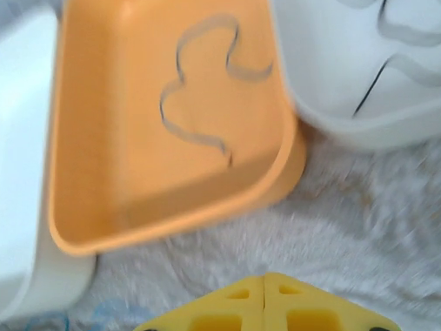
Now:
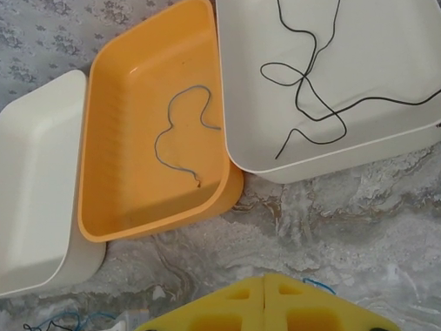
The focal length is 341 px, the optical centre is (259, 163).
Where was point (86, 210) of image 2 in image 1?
[61, 205]
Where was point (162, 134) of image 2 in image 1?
[169, 91]
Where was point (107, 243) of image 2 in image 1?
[97, 253]
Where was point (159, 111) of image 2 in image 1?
[163, 61]
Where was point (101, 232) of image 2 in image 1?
[84, 236]
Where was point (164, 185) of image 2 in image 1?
[177, 163]
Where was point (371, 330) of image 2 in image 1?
on the gripper
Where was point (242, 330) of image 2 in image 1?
on the gripper
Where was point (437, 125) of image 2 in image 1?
out of view
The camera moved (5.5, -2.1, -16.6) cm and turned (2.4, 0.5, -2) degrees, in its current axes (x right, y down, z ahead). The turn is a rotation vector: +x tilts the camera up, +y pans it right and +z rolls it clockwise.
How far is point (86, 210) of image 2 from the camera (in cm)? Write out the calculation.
Same point in image 1: (61, 205)
Lens distortion: small
With the camera's turn undone = (61, 205) rotated by (-2.4, -0.5, 2) degrees = (54, 213)
Disparity in x = 54 - 86 = -32 px
Pixels from centre = 54 - 259 = -205 px
Depth = (focal length × move right - pixels from centre × move ahead) / disparity = (341 × 5.5 - (-205) × (-16.6)) / (-32) = (1875.5 - 3403) / (-32) = -1527.5 / (-32) = 47.7 cm
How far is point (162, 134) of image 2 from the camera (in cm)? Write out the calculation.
Same point in image 1: (169, 91)
Lens distortion: small
With the camera's turn undone = (169, 91) rotated by (-2.4, -0.5, 2) degrees = (169, 103)
Disparity in y = 103 - 134 = -31 px
Pixels from centre = 103 - 163 = -60 px
Depth = (focal length × move down - pixels from centre × move ahead) / disparity = (341 × (-2.1) - (-60) × (-16.6)) / (-31) = (-716.1 - 996) / (-31) = -1712.1 / (-31) = 55.2 cm
